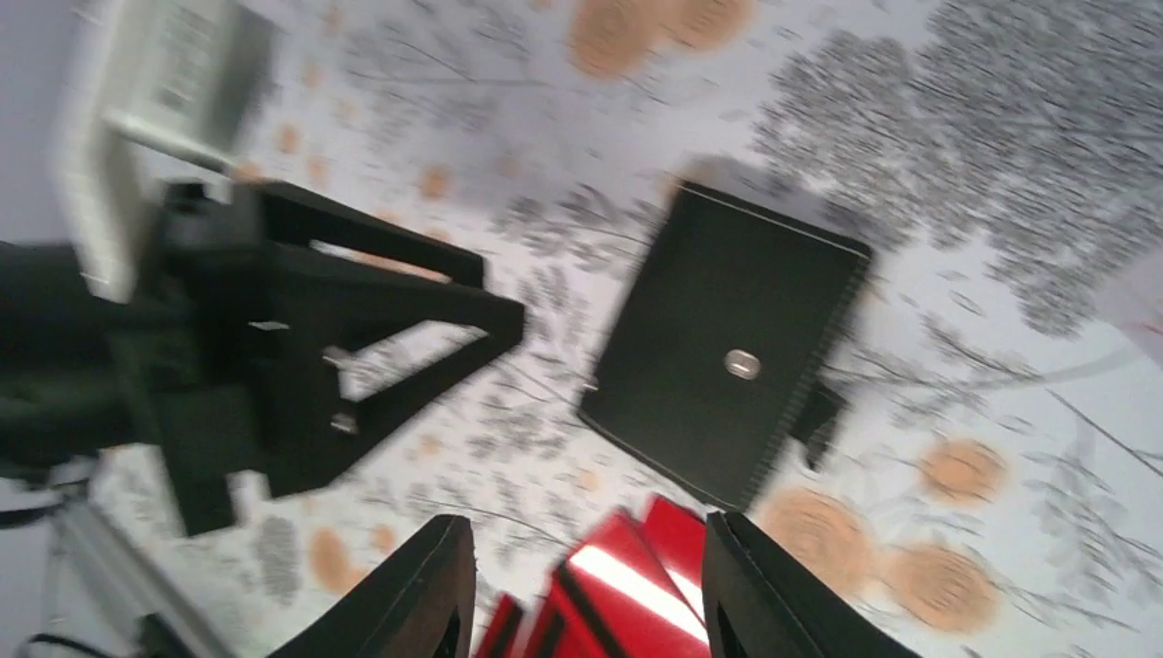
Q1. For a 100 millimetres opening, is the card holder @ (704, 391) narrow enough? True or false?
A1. true

